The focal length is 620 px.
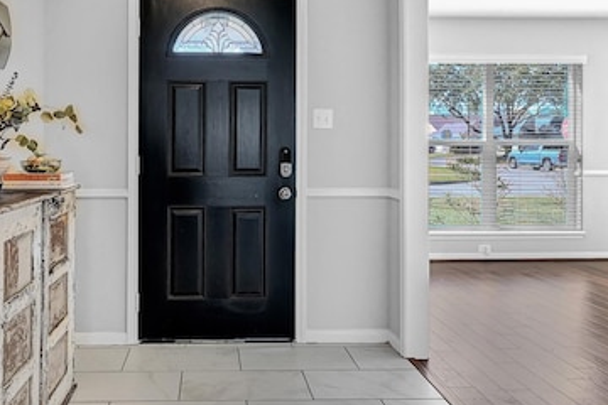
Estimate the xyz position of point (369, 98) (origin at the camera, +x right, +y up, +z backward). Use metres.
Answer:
(0.38, 0.62, -3.72)

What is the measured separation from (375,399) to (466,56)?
14.5 ft

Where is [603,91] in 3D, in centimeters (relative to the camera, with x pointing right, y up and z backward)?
(301, 114, -666)

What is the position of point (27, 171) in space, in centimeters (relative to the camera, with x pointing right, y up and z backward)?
(-125, 14, -268)

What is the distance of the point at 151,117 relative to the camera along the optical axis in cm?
351

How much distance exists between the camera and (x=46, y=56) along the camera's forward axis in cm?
339

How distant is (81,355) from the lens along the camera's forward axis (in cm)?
340

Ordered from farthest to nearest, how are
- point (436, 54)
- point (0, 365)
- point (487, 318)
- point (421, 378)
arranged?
point (436, 54) → point (487, 318) → point (421, 378) → point (0, 365)

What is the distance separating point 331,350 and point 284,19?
75.9 inches

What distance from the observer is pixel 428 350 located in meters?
3.64

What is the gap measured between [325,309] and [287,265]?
0.34m

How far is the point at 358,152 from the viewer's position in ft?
12.3

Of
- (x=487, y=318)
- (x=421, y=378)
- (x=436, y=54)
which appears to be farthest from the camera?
(x=436, y=54)

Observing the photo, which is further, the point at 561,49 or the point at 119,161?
the point at 561,49

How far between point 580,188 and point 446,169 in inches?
52.8

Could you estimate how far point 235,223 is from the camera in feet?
12.0

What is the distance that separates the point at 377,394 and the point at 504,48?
4574mm

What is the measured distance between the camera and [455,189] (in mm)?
6633

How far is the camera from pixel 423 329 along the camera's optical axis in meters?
3.59

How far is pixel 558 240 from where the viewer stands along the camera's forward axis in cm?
667

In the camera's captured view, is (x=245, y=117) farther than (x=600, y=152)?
No

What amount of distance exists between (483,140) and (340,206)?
3.36m

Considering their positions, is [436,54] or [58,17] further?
[436,54]
